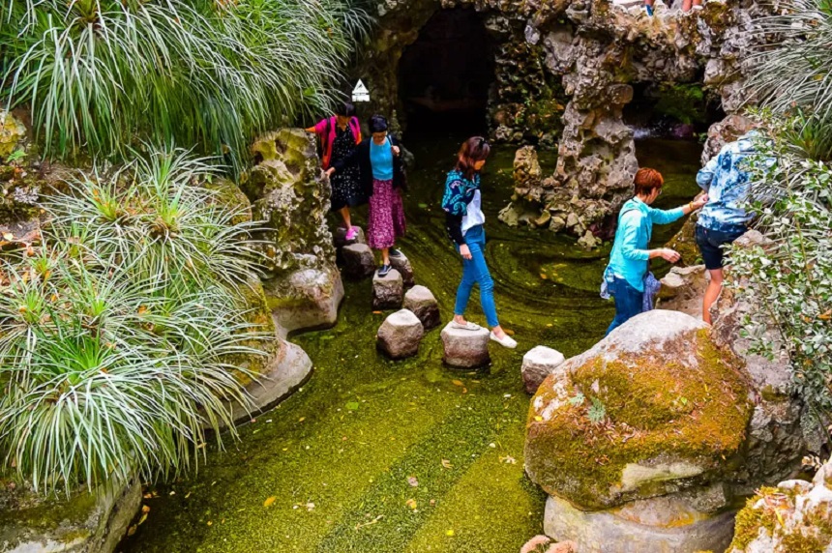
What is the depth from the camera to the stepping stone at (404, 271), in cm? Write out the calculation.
Edges: (392, 254), (412, 285)
True span across the line of sight ≈ 30.1 cm
Span in pixels = √((412 - 392)² + (285 - 254)²) = 37 px
Focal length ≈ 720 px
Distance from the camera = focal length × true span / span in pixels = 720 × 30.1 / 37 = 585.7 cm
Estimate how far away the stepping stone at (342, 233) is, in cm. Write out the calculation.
Edges: (332, 238), (364, 233)
True span across the line of sight ≈ 28.3 cm
Span in pixels = √((364 - 332)² + (238 - 233)²) = 32 px
Distance from the camera = focal length × true span / span in pixels = 720 × 28.3 / 32 = 636.8 cm
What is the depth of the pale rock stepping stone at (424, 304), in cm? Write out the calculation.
Edges: (408, 289), (440, 323)
True span across the line of sight ≈ 33.9 cm
Span in pixels = √((440 - 408)² + (323 - 289)²) = 47 px
Distance from the camera = focal length × true span / span in pixels = 720 × 33.9 / 47 = 519.3 cm
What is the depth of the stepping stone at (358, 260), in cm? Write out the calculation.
Edges: (357, 242), (357, 278)
True span across the line of sight ≈ 30.3 cm
Span in pixels = 278 - 242 = 36 px
Distance from the camera = focal length × true span / span in pixels = 720 × 30.3 / 36 = 606.0 cm
